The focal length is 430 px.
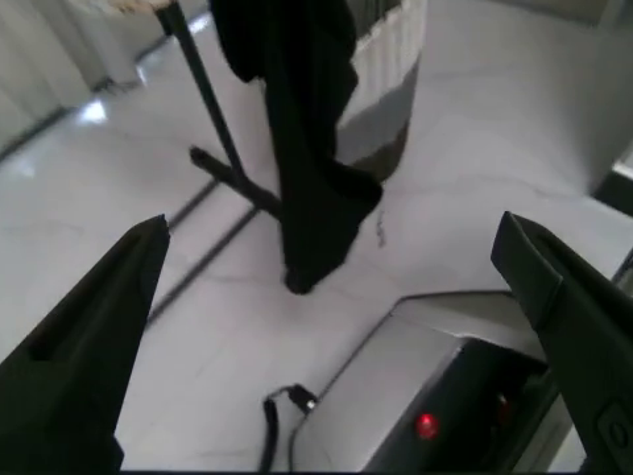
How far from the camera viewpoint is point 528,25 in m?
1.236

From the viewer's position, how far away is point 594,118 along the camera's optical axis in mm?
1040

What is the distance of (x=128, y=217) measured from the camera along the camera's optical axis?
1.029 m

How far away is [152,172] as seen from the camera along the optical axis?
109.6 cm

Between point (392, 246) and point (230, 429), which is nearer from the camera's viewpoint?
point (230, 429)

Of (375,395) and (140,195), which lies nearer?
(375,395)

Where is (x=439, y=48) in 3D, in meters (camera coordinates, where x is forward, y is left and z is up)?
(1.228, -0.350, 0.539)

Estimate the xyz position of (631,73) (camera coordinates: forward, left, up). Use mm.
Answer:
(1099, -791, 414)

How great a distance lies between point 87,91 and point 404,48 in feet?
3.193

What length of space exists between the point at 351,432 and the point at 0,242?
3.327ft

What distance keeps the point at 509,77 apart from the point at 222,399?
1058mm

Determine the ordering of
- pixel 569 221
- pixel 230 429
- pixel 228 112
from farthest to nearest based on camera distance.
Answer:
pixel 228 112 → pixel 569 221 → pixel 230 429

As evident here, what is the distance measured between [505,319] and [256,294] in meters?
0.495

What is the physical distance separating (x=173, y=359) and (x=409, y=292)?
0.489 meters

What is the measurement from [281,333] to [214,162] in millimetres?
470

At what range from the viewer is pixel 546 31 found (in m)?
1.217

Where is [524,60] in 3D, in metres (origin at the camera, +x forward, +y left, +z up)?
(1.167, -0.559, 0.478)

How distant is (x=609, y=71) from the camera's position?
1109 millimetres

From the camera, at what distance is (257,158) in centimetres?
107.8

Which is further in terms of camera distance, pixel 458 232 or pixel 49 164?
pixel 49 164

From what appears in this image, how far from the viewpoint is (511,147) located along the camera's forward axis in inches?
40.19

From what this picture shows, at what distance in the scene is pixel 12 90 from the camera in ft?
3.690

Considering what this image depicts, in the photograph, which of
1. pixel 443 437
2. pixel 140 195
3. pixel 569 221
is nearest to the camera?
pixel 443 437
